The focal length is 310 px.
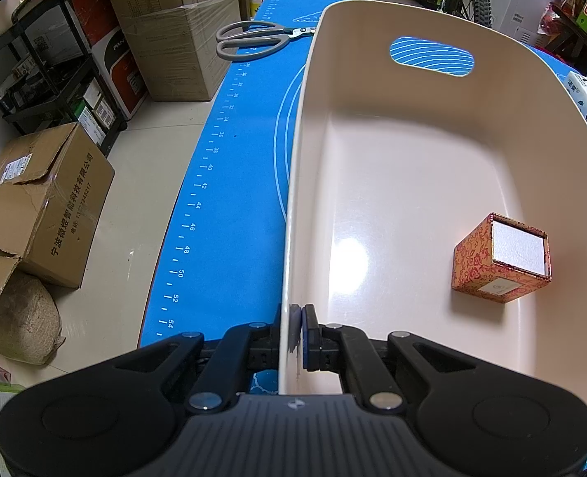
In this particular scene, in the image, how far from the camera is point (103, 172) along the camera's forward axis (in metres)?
0.77

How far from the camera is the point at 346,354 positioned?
0.281 ft

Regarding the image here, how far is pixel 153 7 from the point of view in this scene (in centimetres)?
60.4

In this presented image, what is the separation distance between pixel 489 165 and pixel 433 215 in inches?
3.96

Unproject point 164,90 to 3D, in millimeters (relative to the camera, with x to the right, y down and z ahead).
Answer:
(-453, -517, 916)

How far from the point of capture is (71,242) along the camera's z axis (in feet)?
2.11

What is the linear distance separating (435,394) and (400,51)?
41.8 centimetres

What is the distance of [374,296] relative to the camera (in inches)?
8.31

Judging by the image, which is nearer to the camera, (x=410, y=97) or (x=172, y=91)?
(x=410, y=97)

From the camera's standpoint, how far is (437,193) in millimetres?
244

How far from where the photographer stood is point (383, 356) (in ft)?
0.30

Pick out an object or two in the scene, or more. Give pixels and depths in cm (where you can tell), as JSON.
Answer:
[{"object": "large cream plastic basket", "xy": [297, 200]}, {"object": "blue mat", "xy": [231, 200], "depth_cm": 24.8}, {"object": "small red-patterned box", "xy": [503, 257], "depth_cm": 15.5}]

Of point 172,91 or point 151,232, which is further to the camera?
point 172,91

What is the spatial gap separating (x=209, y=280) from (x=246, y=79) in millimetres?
231

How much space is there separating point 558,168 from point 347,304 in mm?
206

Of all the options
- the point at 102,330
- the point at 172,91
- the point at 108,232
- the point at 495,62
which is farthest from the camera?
the point at 172,91

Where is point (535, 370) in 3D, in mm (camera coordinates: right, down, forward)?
(194, 107, 172)

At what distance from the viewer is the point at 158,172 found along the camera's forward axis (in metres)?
0.82
